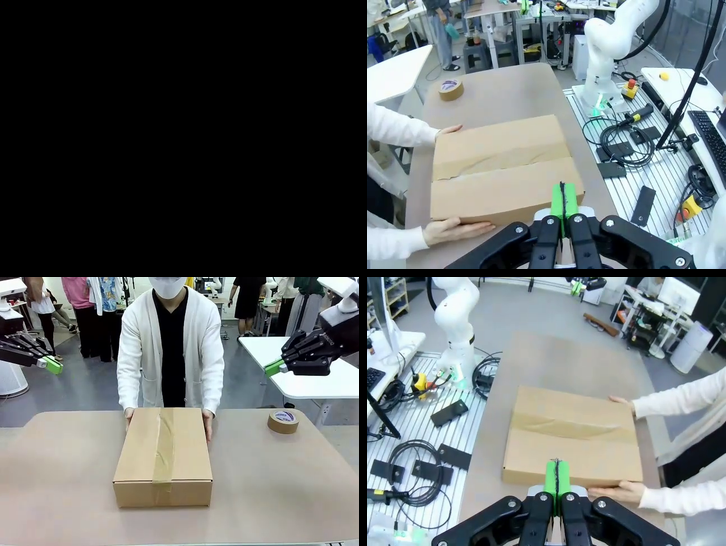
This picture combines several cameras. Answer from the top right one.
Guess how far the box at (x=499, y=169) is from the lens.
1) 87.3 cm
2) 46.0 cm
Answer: 2
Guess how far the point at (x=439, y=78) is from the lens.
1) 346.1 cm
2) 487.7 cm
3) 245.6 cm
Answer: 3
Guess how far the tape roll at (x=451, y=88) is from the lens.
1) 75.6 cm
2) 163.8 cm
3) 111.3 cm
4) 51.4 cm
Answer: 1
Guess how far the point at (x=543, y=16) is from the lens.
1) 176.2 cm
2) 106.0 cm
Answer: 1
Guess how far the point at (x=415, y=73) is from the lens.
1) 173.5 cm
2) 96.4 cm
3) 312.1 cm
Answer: 2
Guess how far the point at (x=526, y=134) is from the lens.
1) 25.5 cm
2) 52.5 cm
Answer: 2
